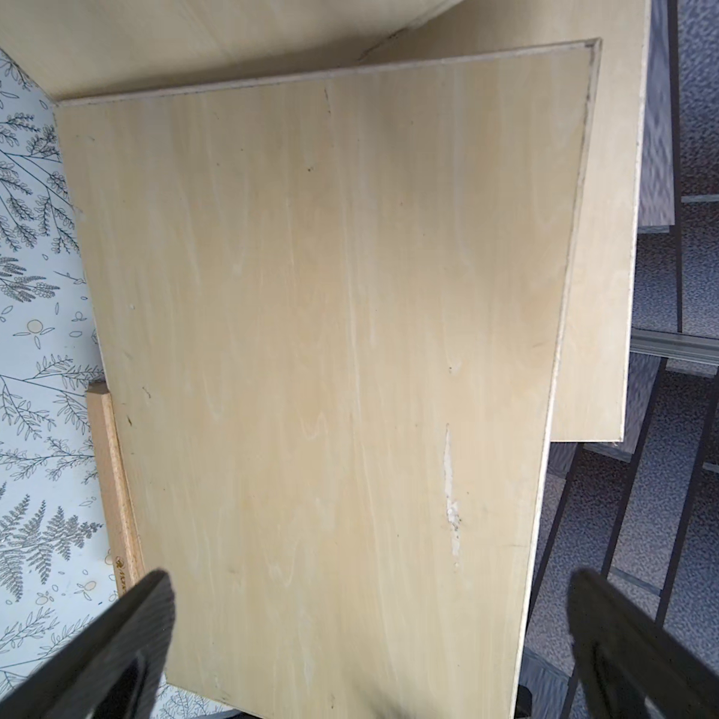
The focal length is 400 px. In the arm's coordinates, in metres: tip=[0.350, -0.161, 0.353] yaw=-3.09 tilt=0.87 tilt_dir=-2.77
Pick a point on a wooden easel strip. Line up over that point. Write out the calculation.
Wooden easel strip: pixel (118, 485)
Where the gripper would land: (41, 359)
Offset right in the picture ≈ 0.025 m
Offset up in the picture ≈ -0.091 m
Picture right, in the arm's axes = (cos(yaw), sin(yaw)) = (cos(-3.09), sin(-3.09)) = (-0.999, -0.052)
Picture up, in the arm's axes = (-sin(yaw), cos(yaw)) = (0.052, -0.999)
Move = offset right × picture right + offset up × picture up = 0.025 × (-0.999, -0.052) + (-0.091) × (0.052, -0.999) = (-0.030, 0.090) m
Target = tip + move = (0.350, -0.161) + (-0.030, 0.090) = (0.320, -0.071) m
Distance to move = √((-0.030)² + 0.090²) = 0.095 m
Lined up before moving (within 0.02 m)? 0.095 ≥ 0.02, so no
